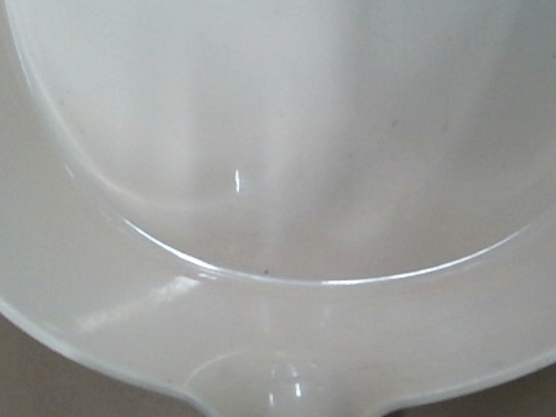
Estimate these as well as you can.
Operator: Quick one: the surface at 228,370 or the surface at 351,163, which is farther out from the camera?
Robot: The surface at 351,163
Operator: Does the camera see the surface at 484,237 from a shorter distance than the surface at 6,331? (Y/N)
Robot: Y
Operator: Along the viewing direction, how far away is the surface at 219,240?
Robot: ~19.9 centimetres
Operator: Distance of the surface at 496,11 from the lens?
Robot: ~18.0 centimetres
